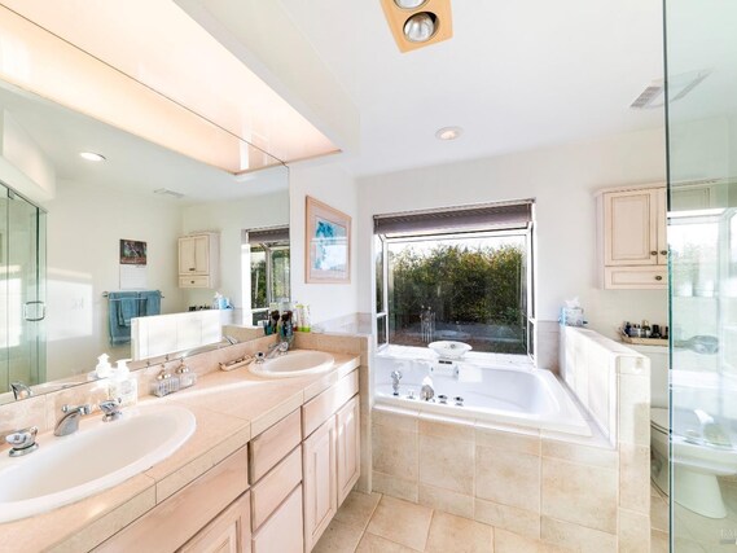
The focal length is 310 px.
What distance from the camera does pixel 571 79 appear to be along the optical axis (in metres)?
1.79

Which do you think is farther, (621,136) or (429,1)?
(621,136)

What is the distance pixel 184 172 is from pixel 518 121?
6.98ft

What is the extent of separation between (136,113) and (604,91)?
2476 millimetres

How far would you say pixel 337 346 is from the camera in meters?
2.04

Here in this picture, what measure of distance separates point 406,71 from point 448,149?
1.06 meters

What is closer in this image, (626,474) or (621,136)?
(626,474)

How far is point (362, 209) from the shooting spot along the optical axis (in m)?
3.25

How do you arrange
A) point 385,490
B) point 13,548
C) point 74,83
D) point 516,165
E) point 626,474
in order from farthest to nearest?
point 516,165 → point 385,490 → point 626,474 → point 74,83 → point 13,548

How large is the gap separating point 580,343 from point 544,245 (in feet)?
2.87

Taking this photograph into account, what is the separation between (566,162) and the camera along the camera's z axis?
8.68 feet

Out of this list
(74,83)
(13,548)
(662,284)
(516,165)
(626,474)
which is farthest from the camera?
(516,165)

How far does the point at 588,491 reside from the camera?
1657 mm

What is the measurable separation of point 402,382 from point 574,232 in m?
1.93

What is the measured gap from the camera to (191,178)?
1536mm

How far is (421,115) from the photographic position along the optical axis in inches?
82.2

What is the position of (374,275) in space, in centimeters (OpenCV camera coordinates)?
(5, -1, 324)

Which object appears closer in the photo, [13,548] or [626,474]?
[13,548]

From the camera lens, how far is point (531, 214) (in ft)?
9.16

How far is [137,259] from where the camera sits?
1.28 meters

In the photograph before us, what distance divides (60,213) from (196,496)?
3.47 ft

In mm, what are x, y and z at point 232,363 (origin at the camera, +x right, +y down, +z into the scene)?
(-755, 478, 1690)

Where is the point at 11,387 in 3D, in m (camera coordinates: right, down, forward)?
(-1.14, 0.35, 0.93)
